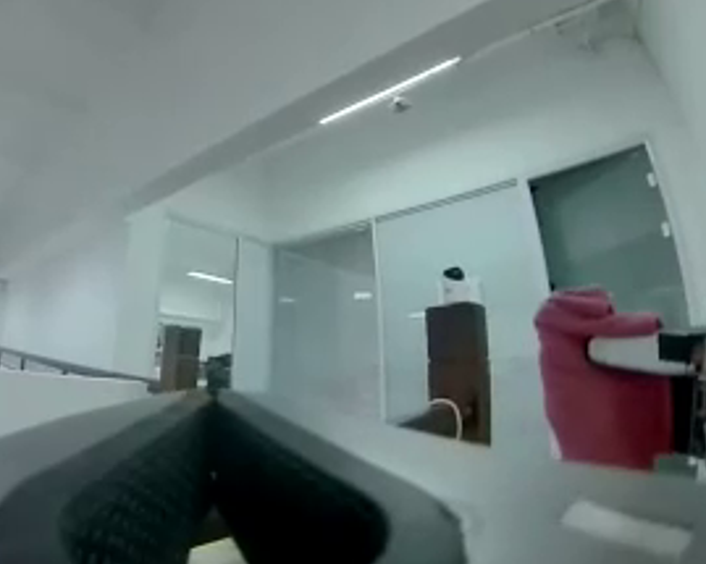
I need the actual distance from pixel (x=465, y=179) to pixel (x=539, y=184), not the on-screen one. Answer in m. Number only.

0.51

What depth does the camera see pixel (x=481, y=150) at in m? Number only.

2.88

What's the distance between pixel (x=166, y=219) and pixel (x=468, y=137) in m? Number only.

2.38

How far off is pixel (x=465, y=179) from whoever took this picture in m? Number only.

2.93

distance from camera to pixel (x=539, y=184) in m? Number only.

2.66

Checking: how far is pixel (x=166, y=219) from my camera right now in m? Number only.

2.78

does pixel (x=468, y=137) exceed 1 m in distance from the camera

Yes

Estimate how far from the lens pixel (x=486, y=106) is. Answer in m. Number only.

2.87

